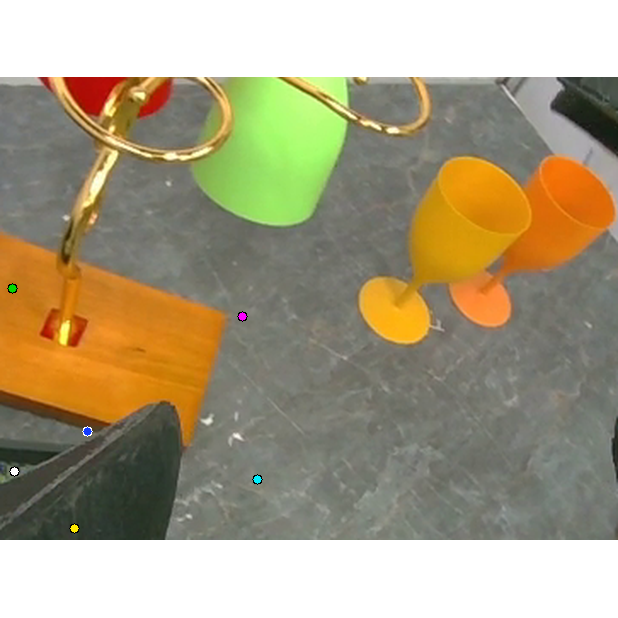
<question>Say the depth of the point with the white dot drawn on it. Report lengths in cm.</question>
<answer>43.1</answer>
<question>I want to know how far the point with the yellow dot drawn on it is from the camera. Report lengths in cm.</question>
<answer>10.3</answer>
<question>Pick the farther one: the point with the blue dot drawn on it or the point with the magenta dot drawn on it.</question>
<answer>point with the magenta dot drawn on it</answer>
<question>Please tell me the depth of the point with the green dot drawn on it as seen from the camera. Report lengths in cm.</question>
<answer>54.6</answer>
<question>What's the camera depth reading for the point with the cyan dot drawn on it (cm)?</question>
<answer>54.9</answer>
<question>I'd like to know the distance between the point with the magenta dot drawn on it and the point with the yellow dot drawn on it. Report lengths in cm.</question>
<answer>52.6</answer>
